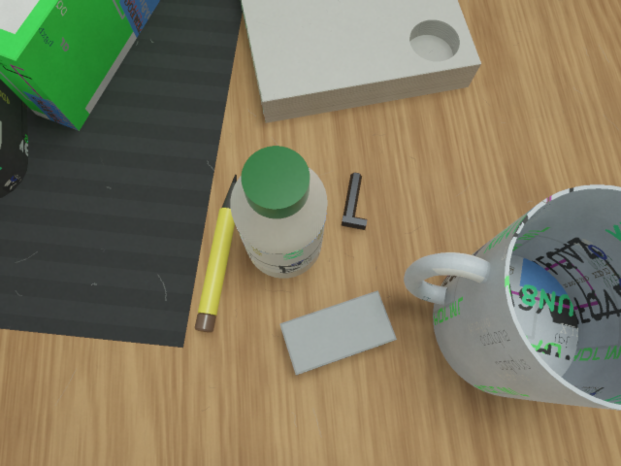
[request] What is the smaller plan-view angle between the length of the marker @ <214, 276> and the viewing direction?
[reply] 5 deg
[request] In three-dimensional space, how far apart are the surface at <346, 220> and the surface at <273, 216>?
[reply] 0.097 m
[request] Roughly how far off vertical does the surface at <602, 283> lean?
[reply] 1 deg
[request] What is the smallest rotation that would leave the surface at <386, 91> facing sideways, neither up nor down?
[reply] 0 deg
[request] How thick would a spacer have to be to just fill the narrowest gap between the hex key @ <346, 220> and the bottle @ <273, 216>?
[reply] 0.013 m
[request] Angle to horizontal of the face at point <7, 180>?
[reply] 90 deg
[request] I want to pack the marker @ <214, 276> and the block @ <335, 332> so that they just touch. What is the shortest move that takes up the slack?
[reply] 0.039 m
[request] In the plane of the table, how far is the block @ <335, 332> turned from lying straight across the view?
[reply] 19 deg
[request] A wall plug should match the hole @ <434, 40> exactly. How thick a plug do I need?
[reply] 0.034 m
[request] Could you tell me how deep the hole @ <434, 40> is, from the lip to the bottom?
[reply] 0.015 m
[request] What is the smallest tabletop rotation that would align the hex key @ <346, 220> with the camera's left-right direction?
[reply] 79 deg
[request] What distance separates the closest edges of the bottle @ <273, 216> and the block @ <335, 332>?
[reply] 0.027 m
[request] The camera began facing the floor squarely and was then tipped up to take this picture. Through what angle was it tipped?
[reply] 17 deg
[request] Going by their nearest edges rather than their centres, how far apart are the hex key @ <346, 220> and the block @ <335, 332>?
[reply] 0.042 m
